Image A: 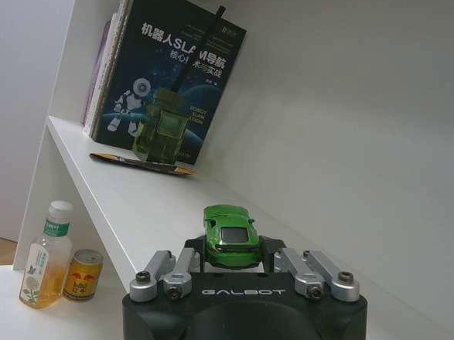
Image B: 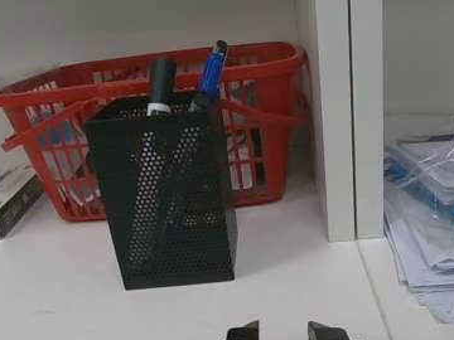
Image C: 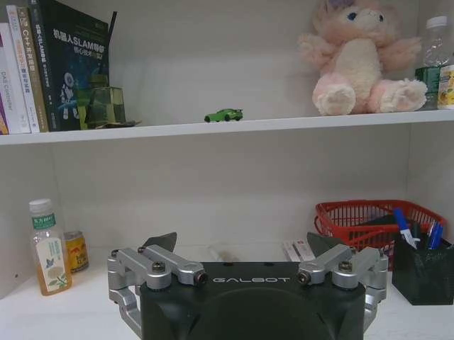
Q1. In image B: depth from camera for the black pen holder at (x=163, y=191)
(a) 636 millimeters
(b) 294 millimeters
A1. (b) 294 millimeters

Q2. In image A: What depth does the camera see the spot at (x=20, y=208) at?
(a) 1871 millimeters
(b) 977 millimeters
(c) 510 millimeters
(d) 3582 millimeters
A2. (a) 1871 millimeters

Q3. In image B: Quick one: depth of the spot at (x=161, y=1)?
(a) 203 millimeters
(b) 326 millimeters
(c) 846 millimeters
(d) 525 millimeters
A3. (d) 525 millimeters

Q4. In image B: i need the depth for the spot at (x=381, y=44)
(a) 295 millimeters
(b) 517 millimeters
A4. (a) 295 millimeters

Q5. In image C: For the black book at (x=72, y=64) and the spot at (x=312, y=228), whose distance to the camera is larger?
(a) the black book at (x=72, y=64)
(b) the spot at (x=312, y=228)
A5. (b) the spot at (x=312, y=228)

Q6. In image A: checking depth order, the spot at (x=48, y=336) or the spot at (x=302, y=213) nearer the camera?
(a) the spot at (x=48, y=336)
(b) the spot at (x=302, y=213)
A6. (b) the spot at (x=302, y=213)

